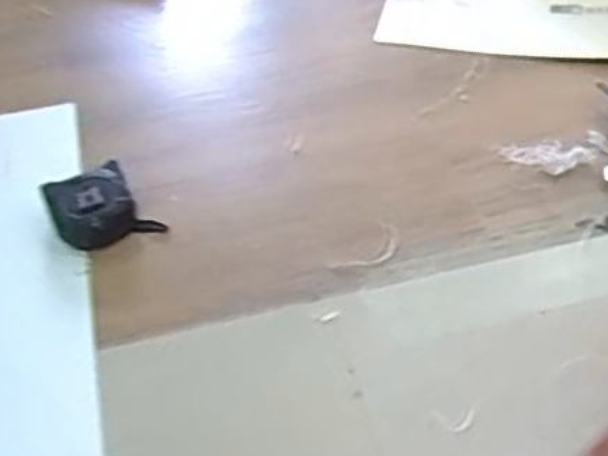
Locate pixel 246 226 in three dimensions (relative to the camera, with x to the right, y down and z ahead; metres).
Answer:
(-0.058, -0.001, 0.872)

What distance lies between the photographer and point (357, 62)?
106.7 centimetres

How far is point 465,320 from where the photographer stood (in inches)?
30.58

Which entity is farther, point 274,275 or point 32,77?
point 32,77

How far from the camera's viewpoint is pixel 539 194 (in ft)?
2.871

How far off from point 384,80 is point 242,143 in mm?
205

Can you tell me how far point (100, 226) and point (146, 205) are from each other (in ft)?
0.190

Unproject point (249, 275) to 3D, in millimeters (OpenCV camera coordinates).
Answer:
(-53, 46, 827)

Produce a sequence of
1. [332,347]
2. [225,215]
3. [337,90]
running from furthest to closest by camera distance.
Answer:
[337,90] > [225,215] > [332,347]

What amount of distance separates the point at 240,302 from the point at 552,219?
1.057ft

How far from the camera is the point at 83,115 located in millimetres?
983

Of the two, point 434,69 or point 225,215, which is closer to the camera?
point 225,215

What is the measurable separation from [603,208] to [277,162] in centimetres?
34.5

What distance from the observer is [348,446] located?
689 mm

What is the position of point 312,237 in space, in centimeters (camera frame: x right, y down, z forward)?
(0.9, 1.0, 85.8)

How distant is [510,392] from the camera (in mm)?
710

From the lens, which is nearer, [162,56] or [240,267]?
[240,267]

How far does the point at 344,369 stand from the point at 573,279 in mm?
239

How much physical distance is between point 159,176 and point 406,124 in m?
0.285

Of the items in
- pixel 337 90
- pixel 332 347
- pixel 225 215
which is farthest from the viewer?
pixel 337 90

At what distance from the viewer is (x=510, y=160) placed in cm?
90.3

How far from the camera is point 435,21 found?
1106 millimetres

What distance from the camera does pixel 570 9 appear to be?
1.098m
